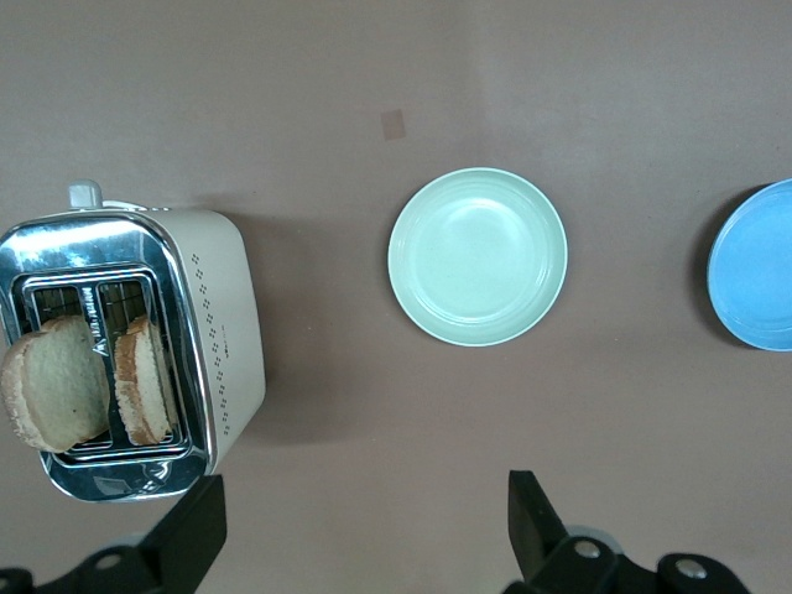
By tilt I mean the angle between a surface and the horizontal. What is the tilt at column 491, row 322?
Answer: About 22°.
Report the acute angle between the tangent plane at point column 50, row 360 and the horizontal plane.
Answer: About 82°.
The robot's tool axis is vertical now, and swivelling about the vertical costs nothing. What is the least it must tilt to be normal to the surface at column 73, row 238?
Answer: About 6°.
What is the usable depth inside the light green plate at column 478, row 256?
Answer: About 1.5 cm.
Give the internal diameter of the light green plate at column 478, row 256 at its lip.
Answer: About 18.5 cm.
